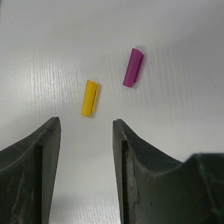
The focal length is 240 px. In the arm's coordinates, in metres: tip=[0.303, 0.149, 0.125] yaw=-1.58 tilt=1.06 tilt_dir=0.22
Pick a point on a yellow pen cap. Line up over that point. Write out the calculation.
Yellow pen cap: at (90, 97)
Where the gripper would land: (132, 123)
Error right in the image ≈ -0.046 m
Error up in the image ≈ 0.031 m
Image right, in the arm's axes = (cos(yaw), sin(yaw)) = (cos(-1.58), sin(-1.58)) = (-0.009, -1.000)
Image up, in the arm's axes = (-sin(yaw), cos(yaw)) = (1.000, -0.009)
Move = error right · image right + error up · image up = -0.046 · (-0.009, -1.000) + 0.031 · (1.000, -0.009) = (0.031, 0.046) m
Goal = tip + move = (0.303, 0.149) + (0.031, 0.046) = (0.334, 0.195) m
Length of the move = √(0.031² + 0.046²) = 0.055 m
Lined up to begin with (within 0.02 m)? 0.055 ≥ 0.02, so no
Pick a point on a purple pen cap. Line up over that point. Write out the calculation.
Purple pen cap: at (133, 67)
Where the gripper would land: (132, 123)
Error right in the image ≈ 0.005 m
Error up in the image ≈ 0.061 m
Image right, in the arm's axes = (cos(yaw), sin(yaw)) = (cos(-1.58), sin(-1.58)) = (-0.009, -1.000)
Image up, in the arm's axes = (-sin(yaw), cos(yaw)) = (1.000, -0.009)
Move = error right · image right + error up · image up = 0.005 · (-0.009, -1.000) + 0.061 · (1.000, -0.009) = (0.061, -0.006) m
Goal = tip + move = (0.303, 0.149) + (0.061, -0.006) = (0.364, 0.143) m
Length of the move = √(0.061² + (-0.006)²) = 0.061 m
Lined up to begin with (within 0.02 m)? 0.061 ≥ 0.02, so no
